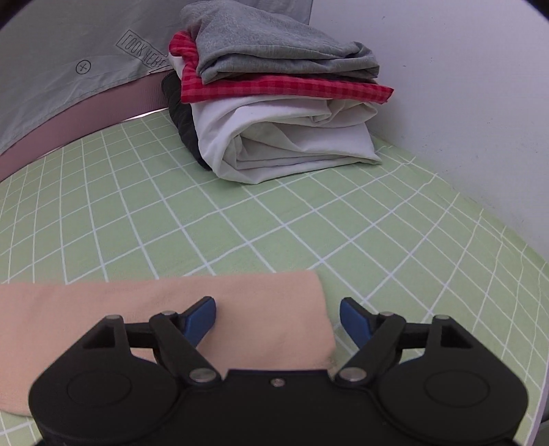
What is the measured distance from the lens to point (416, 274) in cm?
20.1

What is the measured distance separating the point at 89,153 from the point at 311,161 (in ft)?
1.046

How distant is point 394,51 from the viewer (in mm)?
292

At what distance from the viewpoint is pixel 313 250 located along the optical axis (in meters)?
0.207

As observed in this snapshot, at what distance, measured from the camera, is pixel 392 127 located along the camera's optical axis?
36.5 cm

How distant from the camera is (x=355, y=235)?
0.739 feet

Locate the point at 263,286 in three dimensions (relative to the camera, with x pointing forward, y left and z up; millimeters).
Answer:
(177, 12, -34)

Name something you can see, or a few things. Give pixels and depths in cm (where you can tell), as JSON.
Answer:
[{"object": "grey sheet", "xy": [69, 69]}, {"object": "green grid mat", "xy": [309, 220], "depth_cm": 23.2}, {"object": "white wall", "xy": [463, 103], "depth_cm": 25.2}, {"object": "peach sleeve", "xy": [165, 305]}]

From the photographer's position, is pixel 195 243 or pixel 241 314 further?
pixel 195 243

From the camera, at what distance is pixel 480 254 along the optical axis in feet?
0.756

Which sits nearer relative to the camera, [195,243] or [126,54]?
[195,243]

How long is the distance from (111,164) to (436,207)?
16.37 inches

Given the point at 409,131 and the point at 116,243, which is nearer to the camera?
the point at 116,243

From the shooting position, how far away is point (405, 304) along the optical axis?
0.179m

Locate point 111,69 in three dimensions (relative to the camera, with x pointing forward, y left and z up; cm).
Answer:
(30.1, 29.6, 29.5)

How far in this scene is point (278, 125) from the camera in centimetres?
25.7

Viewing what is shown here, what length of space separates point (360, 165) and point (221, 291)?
0.247 metres

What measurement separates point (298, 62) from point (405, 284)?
9.34 inches
